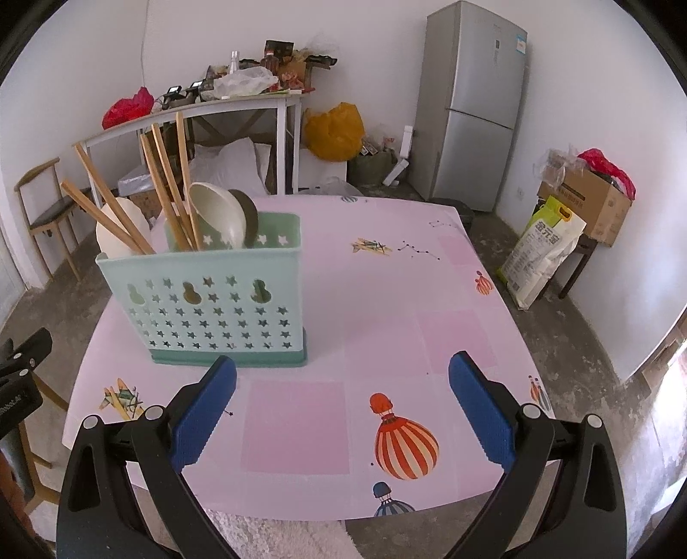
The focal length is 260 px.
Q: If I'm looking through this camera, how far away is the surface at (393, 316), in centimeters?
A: around 32.9 centimeters
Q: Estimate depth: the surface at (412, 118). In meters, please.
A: around 1.867 meters
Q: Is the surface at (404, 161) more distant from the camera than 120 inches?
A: no
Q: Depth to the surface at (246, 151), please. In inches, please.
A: around 54.0 inches
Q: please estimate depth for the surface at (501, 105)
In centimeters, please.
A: around 128.1 centimeters
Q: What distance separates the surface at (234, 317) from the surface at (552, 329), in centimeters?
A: around 138.8 centimeters
